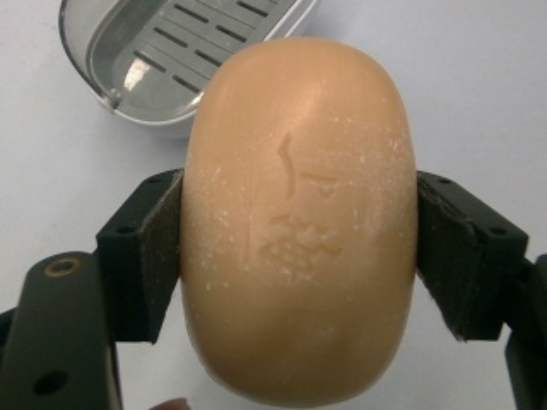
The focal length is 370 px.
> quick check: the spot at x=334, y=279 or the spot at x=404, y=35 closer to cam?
That's the spot at x=334, y=279.
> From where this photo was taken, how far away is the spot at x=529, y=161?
About 7.9 inches.
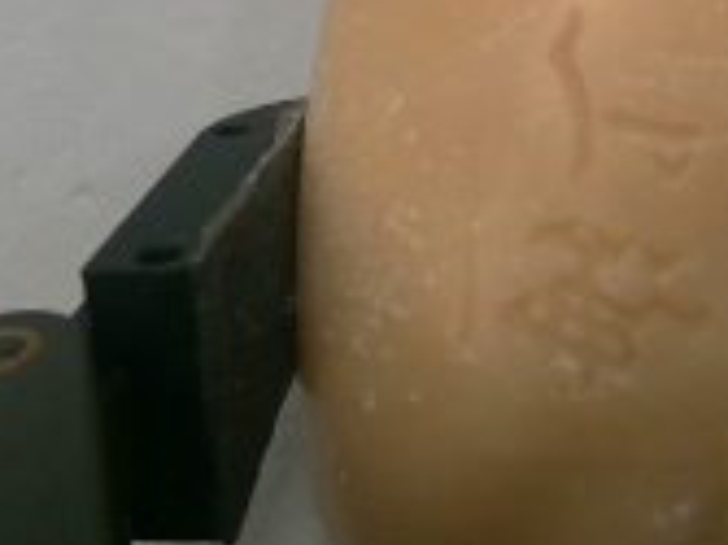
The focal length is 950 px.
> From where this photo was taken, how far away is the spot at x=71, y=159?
About 4.6 inches.
